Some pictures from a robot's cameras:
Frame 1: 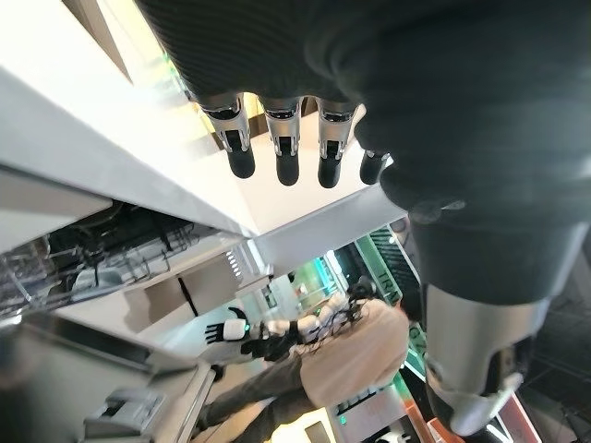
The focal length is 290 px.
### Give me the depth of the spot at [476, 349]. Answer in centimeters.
The camera is 10 centimetres from the spot at [476, 349].

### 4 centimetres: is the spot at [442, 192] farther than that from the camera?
Yes

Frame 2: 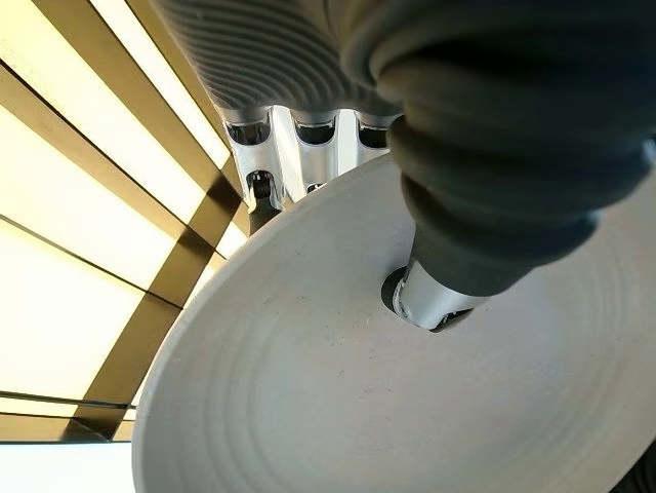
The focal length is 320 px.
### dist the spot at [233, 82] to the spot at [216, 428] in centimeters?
Best guess: 12 centimetres.

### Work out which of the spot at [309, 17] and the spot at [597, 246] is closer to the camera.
The spot at [309, 17], by the look of it.

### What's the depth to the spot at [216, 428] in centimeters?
I'd say 13 centimetres.

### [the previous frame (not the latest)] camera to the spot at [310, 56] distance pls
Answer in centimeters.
Somewhere near 7 centimetres.

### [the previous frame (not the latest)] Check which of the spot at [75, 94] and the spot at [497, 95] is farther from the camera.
The spot at [75, 94] is further away.

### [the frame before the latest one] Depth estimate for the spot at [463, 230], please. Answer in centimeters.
About 7 centimetres from the camera.

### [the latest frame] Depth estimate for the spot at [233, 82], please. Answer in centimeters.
Depth: 9 centimetres.

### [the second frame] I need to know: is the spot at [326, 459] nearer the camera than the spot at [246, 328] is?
No

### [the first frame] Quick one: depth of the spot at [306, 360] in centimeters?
Estimated at 113 centimetres.

